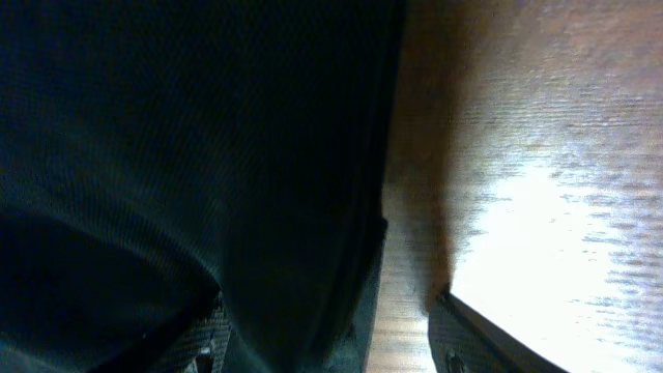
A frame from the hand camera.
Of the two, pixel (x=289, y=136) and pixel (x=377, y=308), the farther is pixel (x=377, y=308).
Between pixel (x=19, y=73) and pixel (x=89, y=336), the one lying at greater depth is pixel (x=89, y=336).
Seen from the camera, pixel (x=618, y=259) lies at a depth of 0.08 m.
